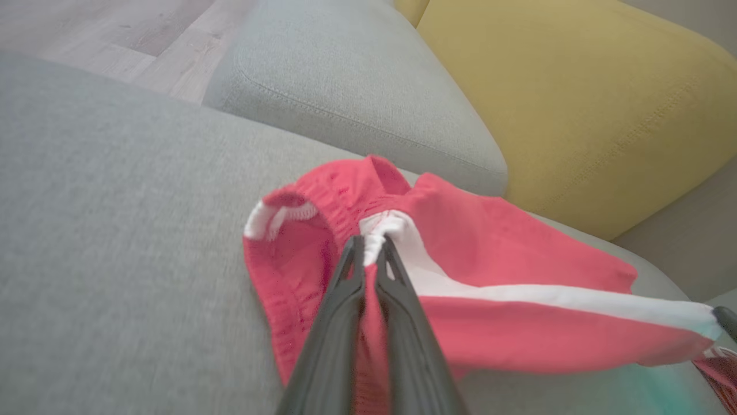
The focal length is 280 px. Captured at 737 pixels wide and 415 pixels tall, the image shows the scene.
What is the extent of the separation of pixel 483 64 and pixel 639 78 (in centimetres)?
41.2

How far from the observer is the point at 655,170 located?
18.89 inches

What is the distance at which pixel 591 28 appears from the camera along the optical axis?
0.528 meters

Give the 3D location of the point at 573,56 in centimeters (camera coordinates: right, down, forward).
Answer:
(41.0, -32.8, 54.4)

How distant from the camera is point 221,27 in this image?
1.167 m

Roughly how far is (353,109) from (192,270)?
1.121ft

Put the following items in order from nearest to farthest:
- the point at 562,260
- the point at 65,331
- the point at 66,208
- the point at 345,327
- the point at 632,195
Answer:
1. the point at 345,327
2. the point at 65,331
3. the point at 66,208
4. the point at 562,260
5. the point at 632,195

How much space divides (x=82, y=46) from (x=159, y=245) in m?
1.052

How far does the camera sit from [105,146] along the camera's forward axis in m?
0.164

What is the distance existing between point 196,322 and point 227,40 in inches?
53.73

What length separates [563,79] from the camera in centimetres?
55.1

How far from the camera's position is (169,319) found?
11.8 centimetres

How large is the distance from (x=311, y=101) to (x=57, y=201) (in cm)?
31.0

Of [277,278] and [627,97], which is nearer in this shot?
[277,278]

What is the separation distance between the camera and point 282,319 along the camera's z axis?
12.7 cm

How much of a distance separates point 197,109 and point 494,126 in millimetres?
660

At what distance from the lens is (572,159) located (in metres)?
0.513

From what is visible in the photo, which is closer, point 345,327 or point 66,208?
point 345,327

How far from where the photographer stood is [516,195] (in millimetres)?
602

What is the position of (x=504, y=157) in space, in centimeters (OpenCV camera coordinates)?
(31.2, -14.2, 64.0)

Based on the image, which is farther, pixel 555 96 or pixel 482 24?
pixel 482 24

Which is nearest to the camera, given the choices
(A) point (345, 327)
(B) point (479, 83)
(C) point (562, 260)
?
(A) point (345, 327)

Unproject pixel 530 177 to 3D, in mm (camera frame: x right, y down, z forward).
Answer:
(336, -88, 579)
